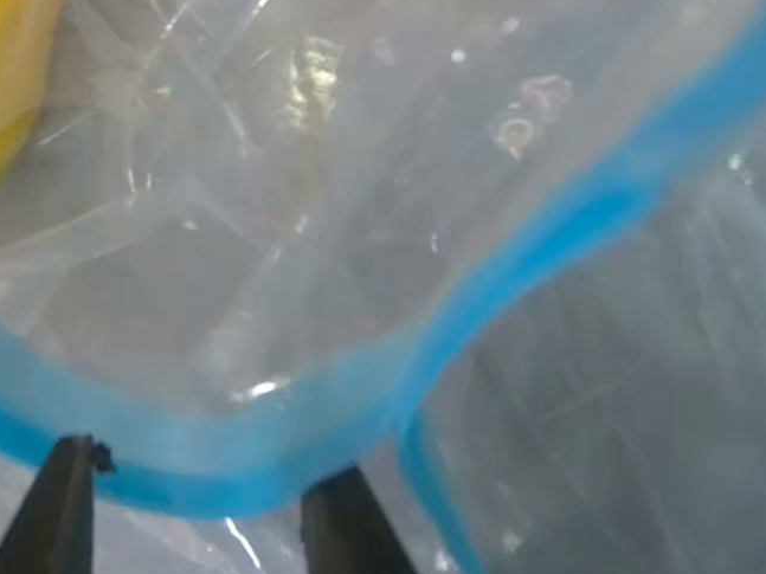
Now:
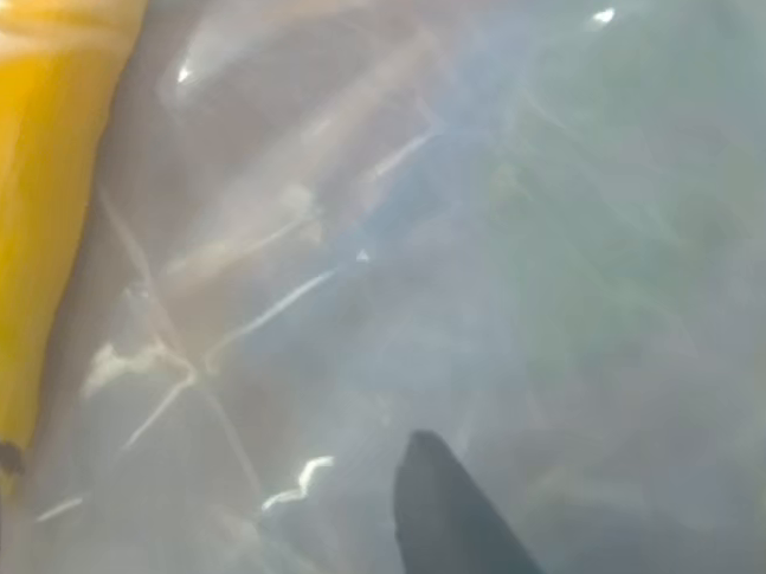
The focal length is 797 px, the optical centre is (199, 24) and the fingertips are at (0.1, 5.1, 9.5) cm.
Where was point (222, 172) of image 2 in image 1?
out of view
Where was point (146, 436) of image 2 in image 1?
[150, 101]
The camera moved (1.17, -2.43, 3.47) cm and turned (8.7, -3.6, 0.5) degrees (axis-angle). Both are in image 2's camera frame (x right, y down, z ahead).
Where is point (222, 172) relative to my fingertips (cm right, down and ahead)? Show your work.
Same point in image 1: out of view, so can't triangulate
Depth by eye ≈ 16.5 cm
Right of the camera ≈ 0.5 cm
Down from the camera ≈ 2.9 cm
Offset = (right, down, depth) - fingertips = (0.5, 2.9, 16.5) - (0.1, 5.1, 9.5) = (0.4, -2.2, 7.0) cm
Between the fingers? no
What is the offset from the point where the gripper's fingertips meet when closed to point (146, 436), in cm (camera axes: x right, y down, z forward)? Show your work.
Same point in image 1: (150, 101)
Lens distortion: small, but non-square pixels can throw off triangulation
Depth by eye ≈ 15.2 cm
Right of the camera ≈ -1.0 cm
Down from the camera ≈ 7.3 cm
Offset = (right, down, depth) - fingertips = (-1.0, 7.3, 15.2) - (0.1, 5.1, 9.5) = (-1.1, 2.2, 5.7) cm
Between the fingers? no
